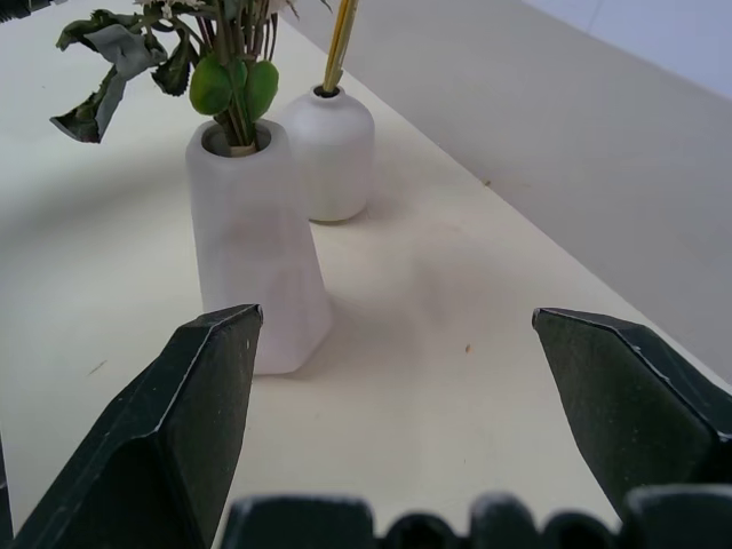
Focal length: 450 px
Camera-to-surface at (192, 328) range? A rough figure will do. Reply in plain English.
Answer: The z-distance from the camera to the surface at (192, 328) is 0.08 meters.
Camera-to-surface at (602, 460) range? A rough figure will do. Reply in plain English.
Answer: The z-distance from the camera to the surface at (602, 460) is 0.08 meters.
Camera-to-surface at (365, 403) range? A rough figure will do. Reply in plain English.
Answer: The z-distance from the camera to the surface at (365, 403) is 0.27 meters.
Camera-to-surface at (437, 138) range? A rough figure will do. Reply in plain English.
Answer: The z-distance from the camera to the surface at (437, 138) is 0.48 meters.
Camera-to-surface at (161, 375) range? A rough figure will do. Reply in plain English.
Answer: The z-distance from the camera to the surface at (161, 375) is 0.07 meters.
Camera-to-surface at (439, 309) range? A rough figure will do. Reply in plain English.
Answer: The z-distance from the camera to the surface at (439, 309) is 0.33 meters.
